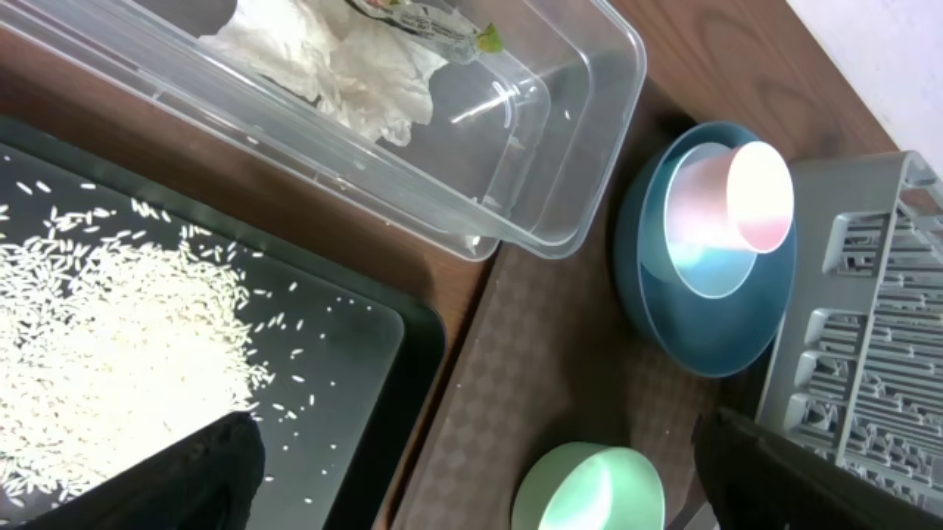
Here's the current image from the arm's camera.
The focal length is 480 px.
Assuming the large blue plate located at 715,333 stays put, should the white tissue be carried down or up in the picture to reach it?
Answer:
down
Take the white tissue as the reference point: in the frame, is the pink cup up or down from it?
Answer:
down
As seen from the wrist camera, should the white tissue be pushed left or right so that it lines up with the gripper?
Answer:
right
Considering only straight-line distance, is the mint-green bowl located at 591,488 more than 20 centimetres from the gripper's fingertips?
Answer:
Yes
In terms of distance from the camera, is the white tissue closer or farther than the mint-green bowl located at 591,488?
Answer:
closer
